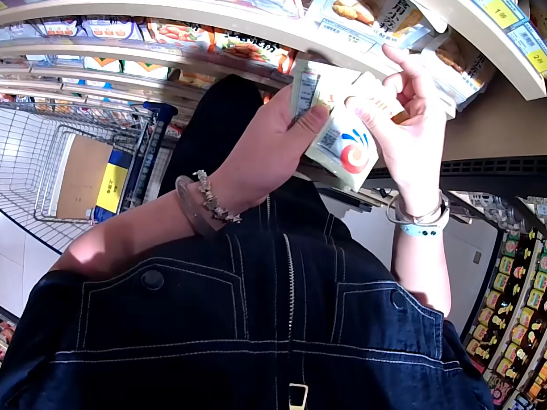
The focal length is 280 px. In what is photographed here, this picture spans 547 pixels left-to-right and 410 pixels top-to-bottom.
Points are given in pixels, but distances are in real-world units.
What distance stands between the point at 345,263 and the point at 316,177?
8.0 centimetres

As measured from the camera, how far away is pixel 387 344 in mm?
164

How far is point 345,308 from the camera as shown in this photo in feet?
0.576

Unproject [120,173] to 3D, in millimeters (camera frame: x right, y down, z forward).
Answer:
(-489, -108, 786)

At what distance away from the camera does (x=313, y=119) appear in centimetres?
21.1

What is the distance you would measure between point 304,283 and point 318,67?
0.170m

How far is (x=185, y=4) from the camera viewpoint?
30.7 cm

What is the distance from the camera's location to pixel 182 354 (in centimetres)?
13.2

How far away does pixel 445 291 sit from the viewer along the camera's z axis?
0.276m

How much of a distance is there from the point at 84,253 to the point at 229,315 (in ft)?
0.536

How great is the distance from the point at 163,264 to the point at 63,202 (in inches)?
27.38

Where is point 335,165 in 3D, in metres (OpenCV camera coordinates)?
(0.051, -0.033, 0.222)

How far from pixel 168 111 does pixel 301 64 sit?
0.439 metres

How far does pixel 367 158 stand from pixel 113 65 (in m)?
0.785

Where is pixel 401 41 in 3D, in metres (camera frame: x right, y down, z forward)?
(0.179, -0.223, 0.297)

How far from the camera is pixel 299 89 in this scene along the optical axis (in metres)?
0.214

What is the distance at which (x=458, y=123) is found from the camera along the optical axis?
0.387 metres

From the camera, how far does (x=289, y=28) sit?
336 millimetres
